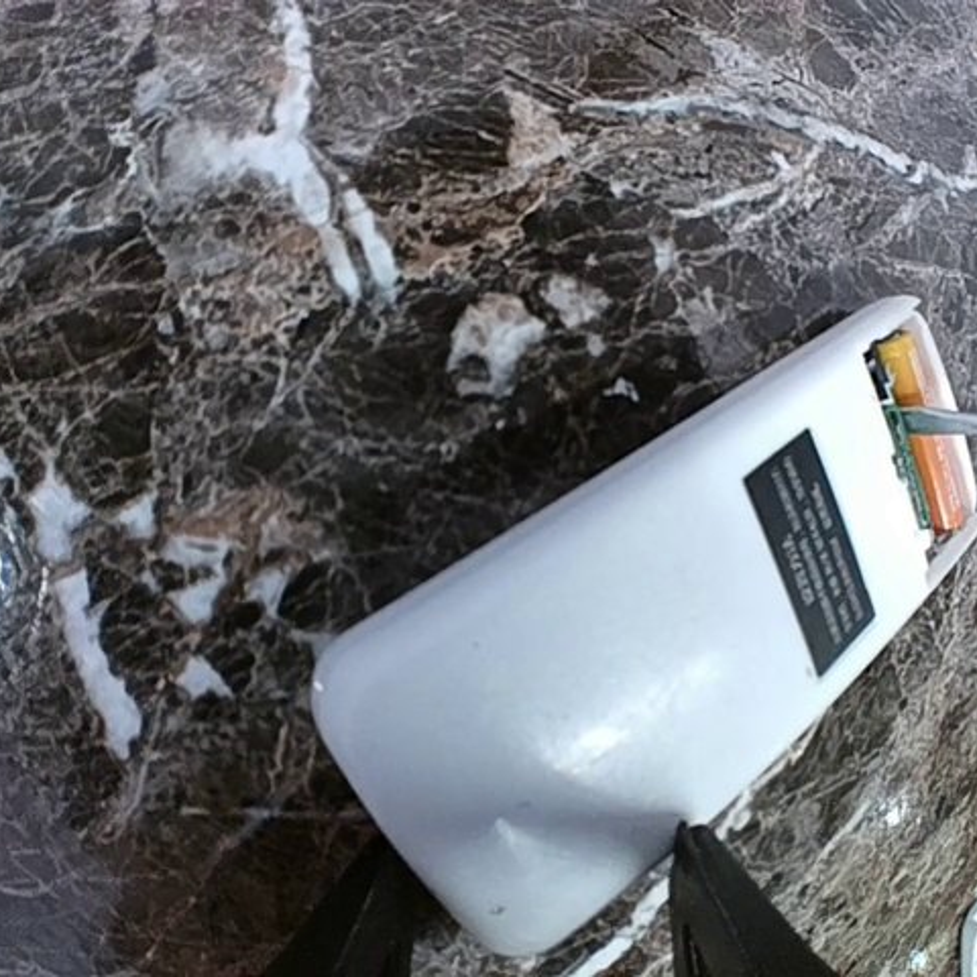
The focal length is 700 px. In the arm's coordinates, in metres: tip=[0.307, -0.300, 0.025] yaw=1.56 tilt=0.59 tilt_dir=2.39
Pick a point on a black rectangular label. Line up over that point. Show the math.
Black rectangular label: at (790, 489)
Where the gripper would land: (543, 861)
Gap right in the picture ≈ 0.038 m
Gap up in the picture ≈ 0.053 m
Picture right, in the arm's axes = (cos(yaw), sin(yaw)) = (cos(1.56), sin(1.56)) = (0.011, 1.000)
Picture up, in the arm's axes = (-sin(yaw), cos(yaw)) = (-1.000, 0.011)
Move = gap right · picture right + gap up · picture up = 0.038 · (0.011, 1.000) + 0.053 · (-1.000, 0.011) = (-0.053, 0.039) m
New position = tip + move = (0.307, -0.300) + (-0.053, 0.039) = (0.254, -0.261) m
Distance to move = √((-0.053)² + 0.039²) = 0.066 m
Lined up before moving (within 0.02 m)? 0.066 ≥ 0.02, so no
